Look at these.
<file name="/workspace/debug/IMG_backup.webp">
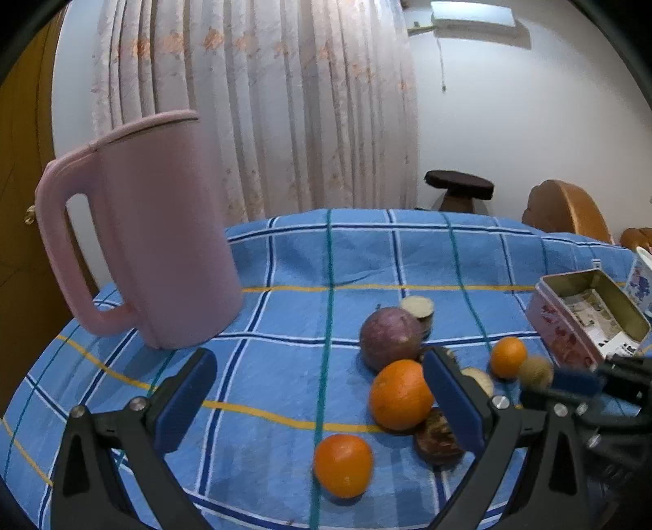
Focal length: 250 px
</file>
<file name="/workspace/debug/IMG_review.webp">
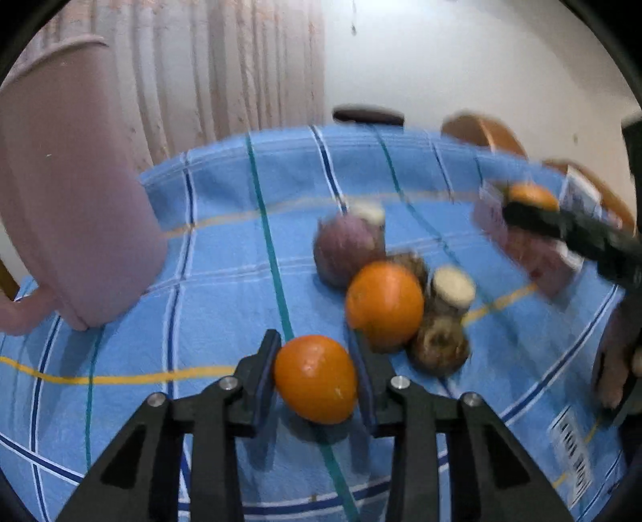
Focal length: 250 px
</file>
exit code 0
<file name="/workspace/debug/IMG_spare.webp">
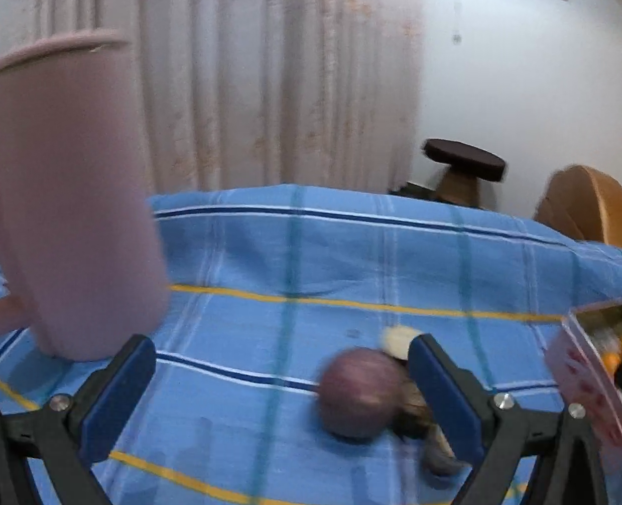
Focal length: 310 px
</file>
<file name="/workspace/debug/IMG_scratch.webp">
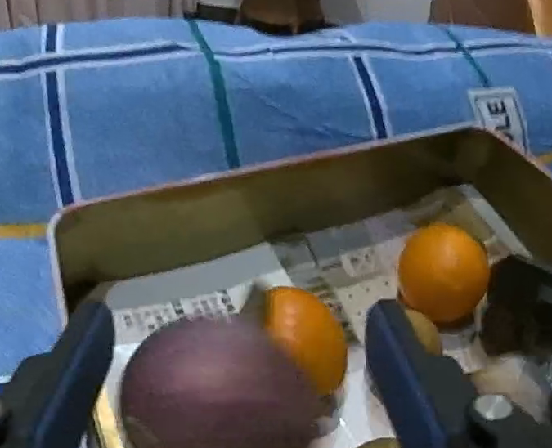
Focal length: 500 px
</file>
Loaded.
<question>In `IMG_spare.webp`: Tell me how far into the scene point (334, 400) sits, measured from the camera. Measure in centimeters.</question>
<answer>14.1</answer>
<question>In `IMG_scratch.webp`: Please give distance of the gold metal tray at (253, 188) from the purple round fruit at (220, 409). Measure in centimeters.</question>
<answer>10.1</answer>
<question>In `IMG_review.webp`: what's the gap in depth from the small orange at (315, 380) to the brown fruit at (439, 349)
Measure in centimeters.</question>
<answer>3.2</answer>
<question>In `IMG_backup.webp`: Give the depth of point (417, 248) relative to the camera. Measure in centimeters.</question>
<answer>28.1</answer>
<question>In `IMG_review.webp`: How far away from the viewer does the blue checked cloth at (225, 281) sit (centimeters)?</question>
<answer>17.3</answer>
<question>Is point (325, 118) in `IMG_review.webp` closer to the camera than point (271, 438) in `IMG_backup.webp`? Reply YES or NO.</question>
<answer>NO</answer>
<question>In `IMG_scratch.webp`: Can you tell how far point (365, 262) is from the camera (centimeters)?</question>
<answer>21.4</answer>
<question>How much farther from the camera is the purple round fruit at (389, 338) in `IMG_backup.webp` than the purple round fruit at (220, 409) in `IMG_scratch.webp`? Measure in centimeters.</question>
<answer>6.5</answer>
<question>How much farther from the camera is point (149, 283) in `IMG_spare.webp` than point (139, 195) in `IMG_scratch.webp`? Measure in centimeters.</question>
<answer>3.6</answer>
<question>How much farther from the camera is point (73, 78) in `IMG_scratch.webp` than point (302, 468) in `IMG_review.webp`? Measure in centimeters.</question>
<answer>12.1</answer>
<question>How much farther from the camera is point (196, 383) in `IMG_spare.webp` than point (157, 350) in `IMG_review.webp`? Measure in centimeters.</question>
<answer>4.1</answer>
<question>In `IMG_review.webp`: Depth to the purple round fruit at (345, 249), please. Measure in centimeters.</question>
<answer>14.4</answer>
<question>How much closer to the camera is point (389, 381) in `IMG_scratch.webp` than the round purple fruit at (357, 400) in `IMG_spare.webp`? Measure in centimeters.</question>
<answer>3.7</answer>
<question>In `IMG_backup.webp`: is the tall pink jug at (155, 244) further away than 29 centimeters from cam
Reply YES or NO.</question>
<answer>NO</answer>
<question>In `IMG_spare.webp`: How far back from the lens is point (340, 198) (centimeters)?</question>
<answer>28.5</answer>
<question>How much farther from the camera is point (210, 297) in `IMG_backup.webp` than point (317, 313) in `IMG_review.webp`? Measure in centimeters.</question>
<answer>6.8</answer>
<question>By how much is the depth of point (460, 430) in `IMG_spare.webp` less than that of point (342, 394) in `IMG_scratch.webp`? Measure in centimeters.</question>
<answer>9.7</answer>
